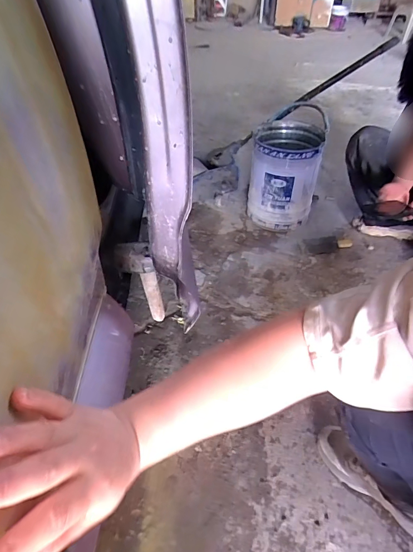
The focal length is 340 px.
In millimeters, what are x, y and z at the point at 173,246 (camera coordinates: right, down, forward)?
(-50, -44, 512)

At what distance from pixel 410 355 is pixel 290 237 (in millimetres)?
1140

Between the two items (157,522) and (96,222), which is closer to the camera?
(96,222)

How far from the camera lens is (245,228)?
1431 millimetres

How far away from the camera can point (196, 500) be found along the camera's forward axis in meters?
0.75

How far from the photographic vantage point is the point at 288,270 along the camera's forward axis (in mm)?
1262

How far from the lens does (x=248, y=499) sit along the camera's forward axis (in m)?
0.75

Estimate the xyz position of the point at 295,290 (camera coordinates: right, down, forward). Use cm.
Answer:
(30.9, 4.9, 117.9)

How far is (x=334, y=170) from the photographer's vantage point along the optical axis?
1.78m

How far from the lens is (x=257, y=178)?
1284mm

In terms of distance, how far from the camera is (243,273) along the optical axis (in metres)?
1.25

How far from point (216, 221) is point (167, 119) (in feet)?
3.56

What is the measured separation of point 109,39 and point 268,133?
1.14 m

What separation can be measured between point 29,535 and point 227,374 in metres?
0.21

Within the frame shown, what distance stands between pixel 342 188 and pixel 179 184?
143.2 cm

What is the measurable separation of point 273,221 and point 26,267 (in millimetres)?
1255

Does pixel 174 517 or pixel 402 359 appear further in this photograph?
pixel 174 517

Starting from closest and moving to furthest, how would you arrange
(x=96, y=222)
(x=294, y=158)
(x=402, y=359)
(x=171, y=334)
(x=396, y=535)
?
(x=402, y=359) → (x=96, y=222) → (x=396, y=535) → (x=171, y=334) → (x=294, y=158)

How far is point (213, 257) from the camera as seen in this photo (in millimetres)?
1307

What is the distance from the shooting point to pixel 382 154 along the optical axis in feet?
3.76

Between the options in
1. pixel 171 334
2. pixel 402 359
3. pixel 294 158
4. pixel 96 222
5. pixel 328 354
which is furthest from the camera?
pixel 294 158

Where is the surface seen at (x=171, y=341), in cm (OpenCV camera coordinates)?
(-10.7, 20.1, 104.4)
